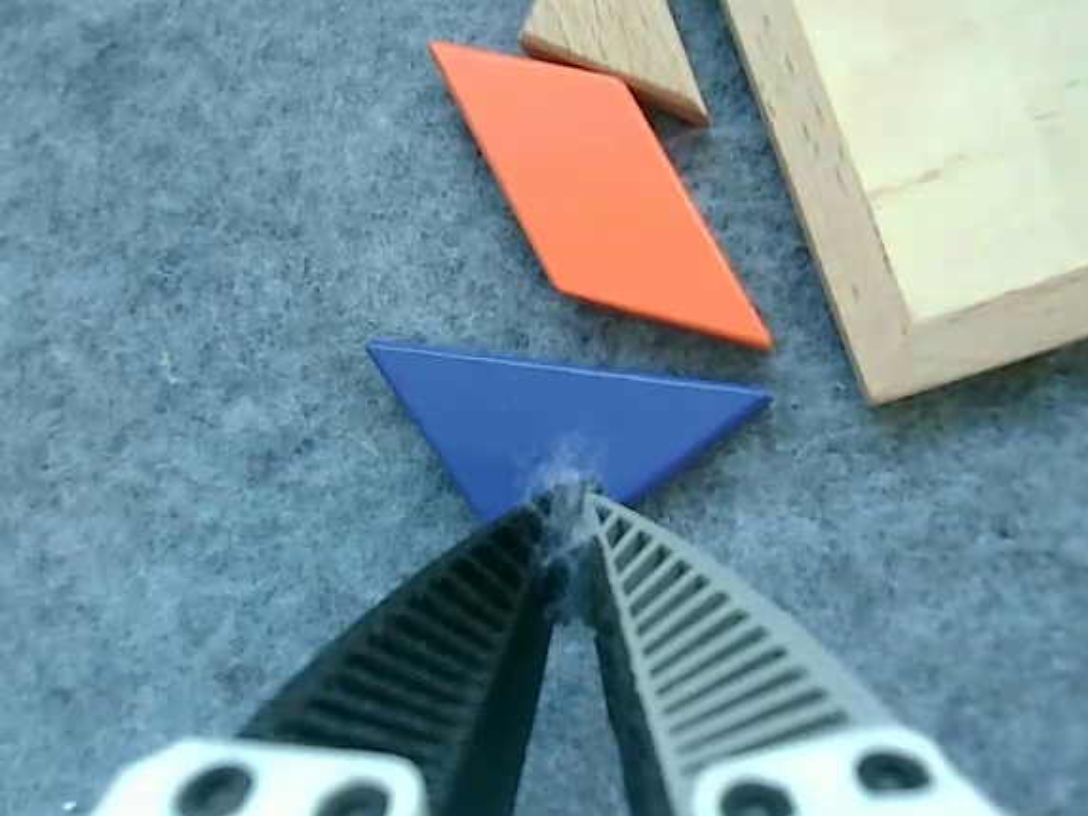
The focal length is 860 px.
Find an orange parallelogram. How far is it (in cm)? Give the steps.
Location: (619, 236)
Opposite edges: (529, 237), (666, 158)
Span in the image = sqrt((666 - 529)^2 + (237 - 158)^2) = 158 px
True span ≈ 2.5 cm
Distance = focal length * true span / span in the image = 860 * 2.5 / 158 = 13.6 cm
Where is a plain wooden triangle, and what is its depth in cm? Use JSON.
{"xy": [598, 18], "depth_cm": 13.8}
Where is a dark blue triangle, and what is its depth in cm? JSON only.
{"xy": [518, 427], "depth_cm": 13.4}
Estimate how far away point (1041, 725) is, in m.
0.12
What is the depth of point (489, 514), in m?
0.13
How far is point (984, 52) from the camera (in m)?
0.13
